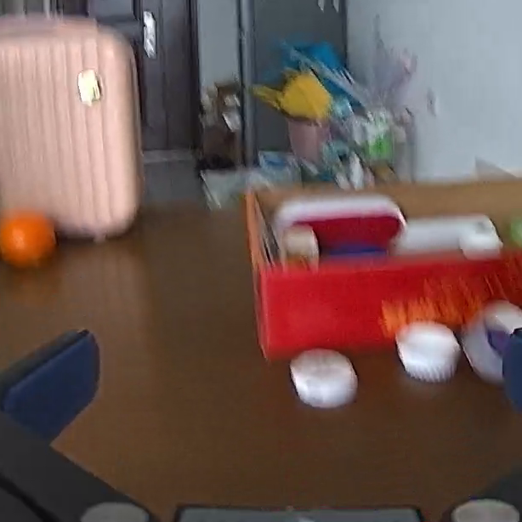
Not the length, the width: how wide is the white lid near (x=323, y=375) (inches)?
1.6 in
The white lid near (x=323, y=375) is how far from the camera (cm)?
39.7 cm
